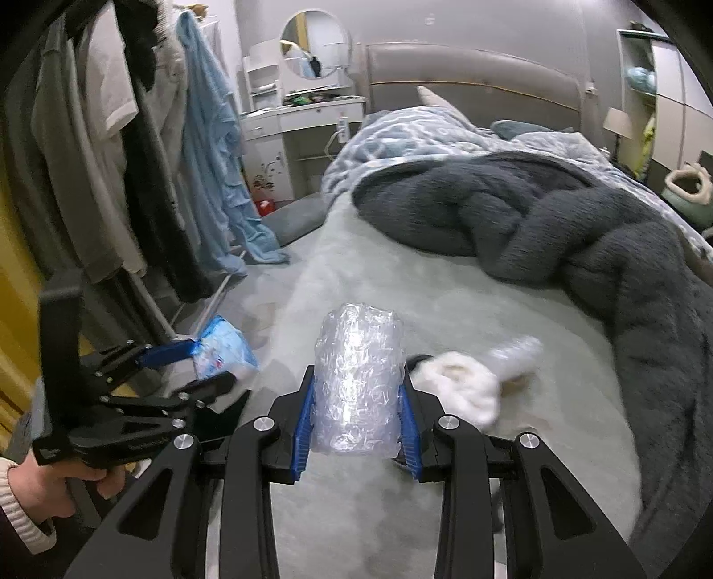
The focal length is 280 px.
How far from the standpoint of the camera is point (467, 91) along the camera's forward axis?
1154 mm

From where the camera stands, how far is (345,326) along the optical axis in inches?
4.44

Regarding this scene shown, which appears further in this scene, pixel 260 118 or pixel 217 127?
pixel 260 118

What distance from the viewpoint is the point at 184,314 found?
1016 millimetres

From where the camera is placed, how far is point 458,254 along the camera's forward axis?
385 millimetres

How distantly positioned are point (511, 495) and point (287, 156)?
1.746m

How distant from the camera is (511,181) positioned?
0.332 m

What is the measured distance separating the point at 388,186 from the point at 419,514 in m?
0.447

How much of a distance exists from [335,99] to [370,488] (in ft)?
5.581

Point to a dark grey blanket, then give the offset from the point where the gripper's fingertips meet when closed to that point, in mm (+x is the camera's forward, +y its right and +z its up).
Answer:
(556,222), offset (124, 238, 130)

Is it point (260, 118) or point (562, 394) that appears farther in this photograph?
point (260, 118)

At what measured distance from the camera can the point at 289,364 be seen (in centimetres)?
28.1

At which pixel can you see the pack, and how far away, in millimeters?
[222,351], 204 millimeters

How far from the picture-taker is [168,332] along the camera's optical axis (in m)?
0.806

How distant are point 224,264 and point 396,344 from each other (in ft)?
3.839

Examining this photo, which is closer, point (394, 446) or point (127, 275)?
point (394, 446)

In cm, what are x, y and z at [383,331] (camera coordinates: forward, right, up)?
(10.8, 1.1, -1.2)

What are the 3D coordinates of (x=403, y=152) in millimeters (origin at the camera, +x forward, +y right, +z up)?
(589, 114, 358)

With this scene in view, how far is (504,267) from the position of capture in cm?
32.3
